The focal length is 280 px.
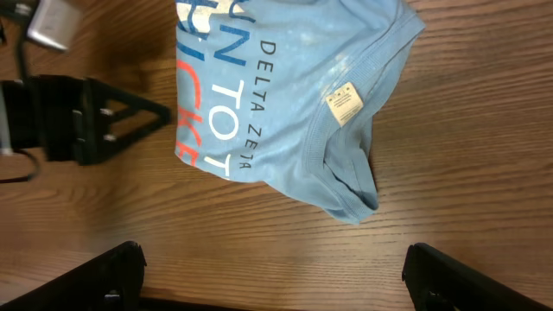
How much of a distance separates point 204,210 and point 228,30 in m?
0.234

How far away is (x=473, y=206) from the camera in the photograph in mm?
278

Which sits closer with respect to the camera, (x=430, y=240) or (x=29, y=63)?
(x=430, y=240)

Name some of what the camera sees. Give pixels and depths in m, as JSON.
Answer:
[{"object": "collar label", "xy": [346, 104], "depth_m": 0.269}]

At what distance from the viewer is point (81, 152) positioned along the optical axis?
224 mm

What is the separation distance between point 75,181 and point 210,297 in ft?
0.948

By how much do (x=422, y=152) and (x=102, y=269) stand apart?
28.5 cm

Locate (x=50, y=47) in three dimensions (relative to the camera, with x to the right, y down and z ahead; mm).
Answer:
(-183, -87, 228)

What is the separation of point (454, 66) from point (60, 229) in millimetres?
645

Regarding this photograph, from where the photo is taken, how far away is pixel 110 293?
77 mm

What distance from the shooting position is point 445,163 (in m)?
0.276

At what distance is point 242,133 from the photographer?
30.7 cm

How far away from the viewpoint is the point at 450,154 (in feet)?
0.892

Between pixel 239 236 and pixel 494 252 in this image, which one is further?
pixel 239 236

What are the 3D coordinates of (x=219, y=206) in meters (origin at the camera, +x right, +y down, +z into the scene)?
(-0.074, 0.070, 0.377)

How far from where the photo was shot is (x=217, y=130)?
31.4cm

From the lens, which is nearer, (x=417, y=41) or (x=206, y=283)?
(x=417, y=41)

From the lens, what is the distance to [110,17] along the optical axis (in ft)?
1.160
